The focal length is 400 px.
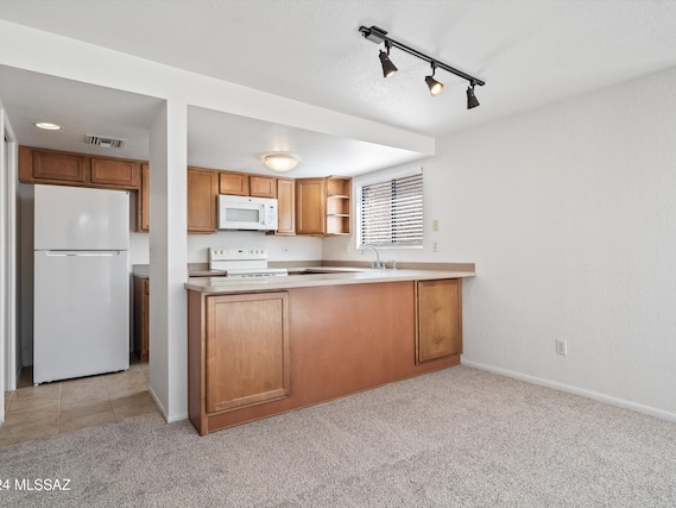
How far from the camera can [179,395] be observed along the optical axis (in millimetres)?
2641

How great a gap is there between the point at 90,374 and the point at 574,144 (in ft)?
14.7

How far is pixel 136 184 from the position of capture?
14.2ft

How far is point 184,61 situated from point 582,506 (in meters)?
3.11

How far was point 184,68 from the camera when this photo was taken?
8.59ft

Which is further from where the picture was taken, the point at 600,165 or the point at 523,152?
the point at 523,152

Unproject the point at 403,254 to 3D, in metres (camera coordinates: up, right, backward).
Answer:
(0.00, 0.74, -4.52)

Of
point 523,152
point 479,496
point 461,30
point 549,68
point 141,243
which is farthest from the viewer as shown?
point 141,243

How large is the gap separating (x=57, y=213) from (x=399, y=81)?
3106 mm

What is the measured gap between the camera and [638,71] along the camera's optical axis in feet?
8.46

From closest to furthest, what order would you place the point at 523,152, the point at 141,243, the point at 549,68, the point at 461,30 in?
the point at 461,30 → the point at 549,68 → the point at 523,152 → the point at 141,243

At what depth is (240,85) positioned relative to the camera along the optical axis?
2.86 meters

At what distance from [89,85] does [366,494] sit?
2.64 metres

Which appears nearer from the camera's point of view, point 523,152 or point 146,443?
point 146,443

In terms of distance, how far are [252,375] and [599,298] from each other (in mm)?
2489

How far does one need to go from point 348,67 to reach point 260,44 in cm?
57

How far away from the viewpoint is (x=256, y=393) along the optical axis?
257 cm

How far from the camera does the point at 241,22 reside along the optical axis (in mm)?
2086

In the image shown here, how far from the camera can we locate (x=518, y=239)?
3.38 meters

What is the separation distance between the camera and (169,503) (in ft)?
5.68

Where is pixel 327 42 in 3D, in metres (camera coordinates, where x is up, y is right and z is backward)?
(1.19, -0.06, -2.26)

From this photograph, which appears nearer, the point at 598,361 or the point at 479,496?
the point at 479,496

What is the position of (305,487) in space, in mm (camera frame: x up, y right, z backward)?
(-1064, -145, -1840)
